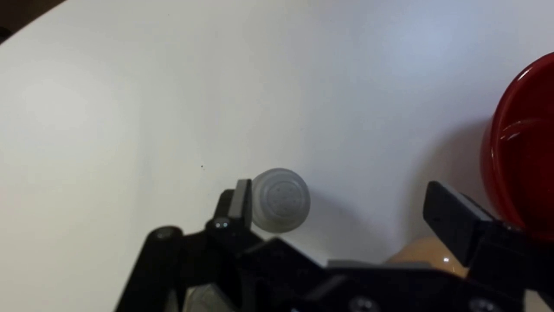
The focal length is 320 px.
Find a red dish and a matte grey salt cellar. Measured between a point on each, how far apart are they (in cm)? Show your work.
Red dish: pixel (491, 160), depth: about 20.4 cm
Matte grey salt cellar: pixel (281, 200), depth: about 18.5 cm
Gap across the image: about 13.7 cm
Depth gap = 20.4 - 18.5 = 1.9 cm
Total distance = sqrt(gap across the image^2 + depth gap^2) = sqrt(13.7^2 + 1.9^2) = 13.8 cm
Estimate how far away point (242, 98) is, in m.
0.263
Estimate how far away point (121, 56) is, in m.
0.264
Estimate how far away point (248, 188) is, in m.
0.145
